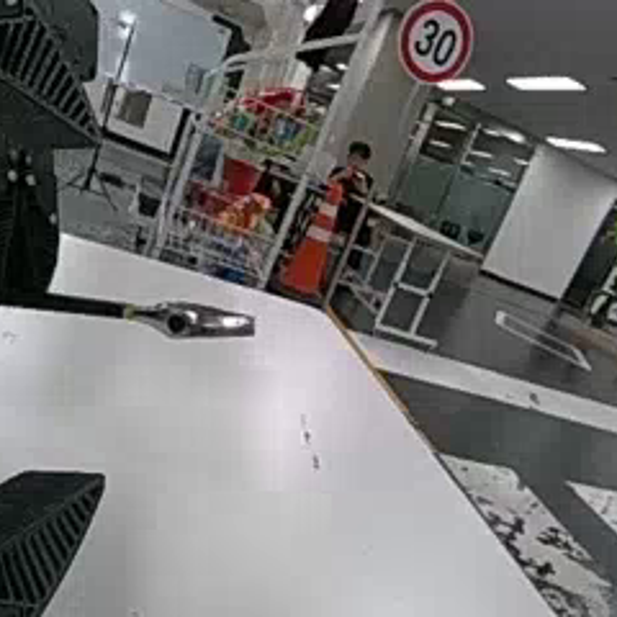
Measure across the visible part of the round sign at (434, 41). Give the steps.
True size ≈ 41.0 cm
Edge pixels: (399, 41), (471, 41)
Apparent size = 471 − 399 = 72 px
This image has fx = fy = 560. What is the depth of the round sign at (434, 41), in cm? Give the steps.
Depth = focal length × true size ÷ apparent size = 560 × 41.0 ÷ 72 = 318.9 cm
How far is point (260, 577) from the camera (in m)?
0.30
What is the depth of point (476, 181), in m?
6.21
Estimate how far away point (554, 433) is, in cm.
315.4
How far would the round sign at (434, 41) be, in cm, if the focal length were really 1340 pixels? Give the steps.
Depth = focal length × true size ÷ apparent size = 1340 × 41.0 ÷ 72 = 763.1 cm
